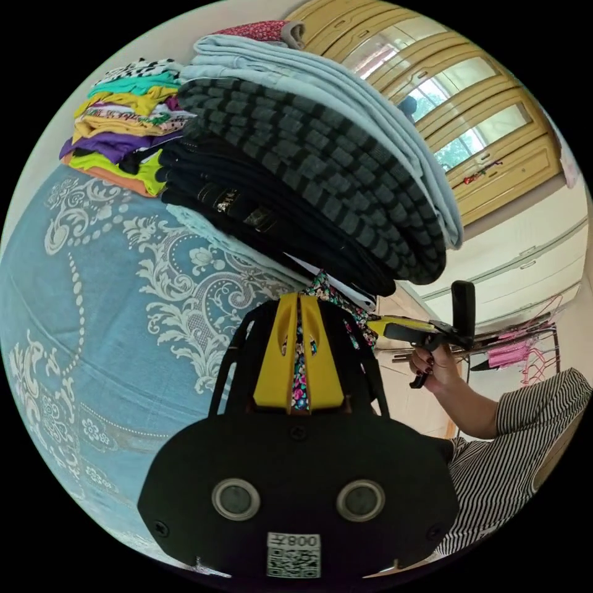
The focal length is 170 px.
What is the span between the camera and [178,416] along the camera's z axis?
14.1 cm

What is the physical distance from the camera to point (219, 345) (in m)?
0.192

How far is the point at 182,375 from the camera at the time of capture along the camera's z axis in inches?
6.33

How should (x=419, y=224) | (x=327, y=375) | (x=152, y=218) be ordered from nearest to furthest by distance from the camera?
1. (x=327, y=375)
2. (x=419, y=224)
3. (x=152, y=218)

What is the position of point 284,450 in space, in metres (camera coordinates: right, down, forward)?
(-0.005, 0.045, 0.042)

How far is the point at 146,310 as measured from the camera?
0.534 ft

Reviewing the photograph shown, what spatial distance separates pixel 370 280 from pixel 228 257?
0.200m

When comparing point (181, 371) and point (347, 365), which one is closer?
point (347, 365)

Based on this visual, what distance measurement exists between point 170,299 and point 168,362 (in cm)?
7.7

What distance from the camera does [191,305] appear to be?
0.629 ft

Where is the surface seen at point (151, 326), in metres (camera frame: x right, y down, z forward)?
(-0.177, 0.028, 0.160)

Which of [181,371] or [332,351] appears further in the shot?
[181,371]

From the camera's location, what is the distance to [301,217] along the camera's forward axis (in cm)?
15.3

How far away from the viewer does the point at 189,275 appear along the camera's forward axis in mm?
201

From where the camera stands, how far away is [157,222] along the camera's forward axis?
7.80 inches

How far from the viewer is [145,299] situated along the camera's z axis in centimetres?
16.5

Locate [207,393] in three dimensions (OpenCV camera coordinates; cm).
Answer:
(-10.6, 10.4, 16.6)

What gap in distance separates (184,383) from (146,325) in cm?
8.2

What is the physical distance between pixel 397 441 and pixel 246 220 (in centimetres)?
18.4

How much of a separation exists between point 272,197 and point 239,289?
0.129 m

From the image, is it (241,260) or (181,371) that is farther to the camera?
(241,260)

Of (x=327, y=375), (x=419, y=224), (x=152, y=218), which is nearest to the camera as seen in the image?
(x=327, y=375)

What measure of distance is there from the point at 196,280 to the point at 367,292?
0.232 m
